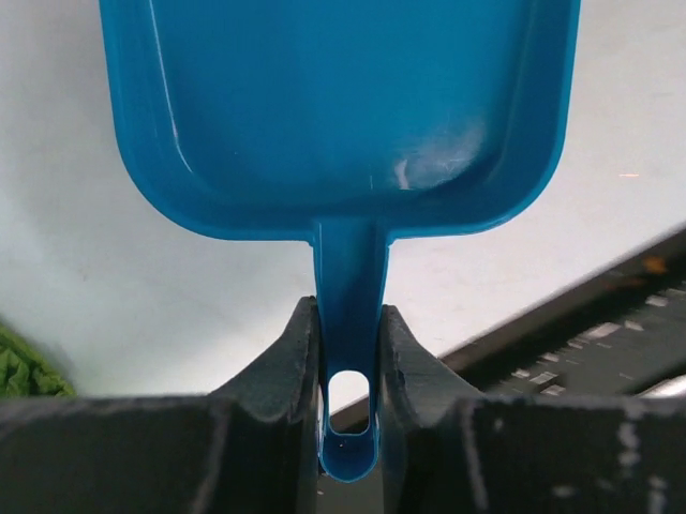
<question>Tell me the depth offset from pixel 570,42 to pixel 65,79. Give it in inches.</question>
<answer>3.4 inches.</answer>
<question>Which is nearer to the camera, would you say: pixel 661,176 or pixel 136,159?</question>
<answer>Pixel 136,159.</answer>
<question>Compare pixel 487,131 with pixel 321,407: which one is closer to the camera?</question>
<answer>Pixel 321,407.</answer>
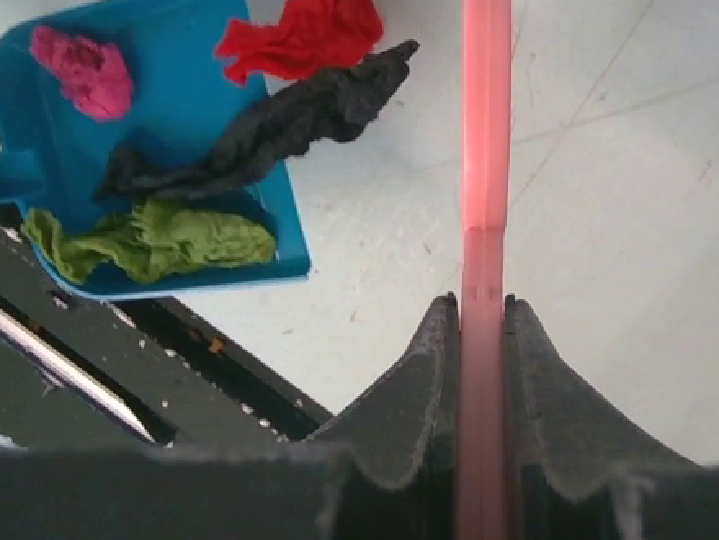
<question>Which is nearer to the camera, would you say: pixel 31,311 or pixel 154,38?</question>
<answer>Pixel 154,38.</answer>
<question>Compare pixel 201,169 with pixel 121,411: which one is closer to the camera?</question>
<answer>Pixel 201,169.</answer>
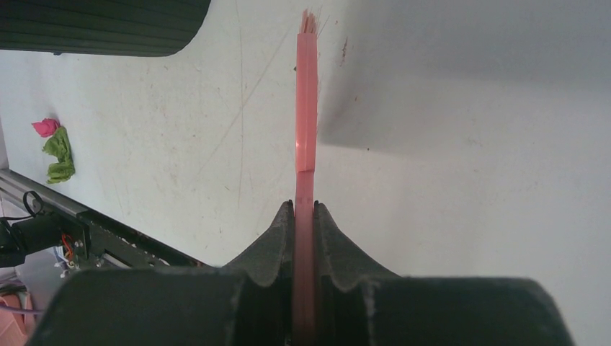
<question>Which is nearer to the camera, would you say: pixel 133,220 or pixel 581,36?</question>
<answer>Pixel 581,36.</answer>
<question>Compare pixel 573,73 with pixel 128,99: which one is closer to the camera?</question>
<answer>Pixel 573,73.</answer>
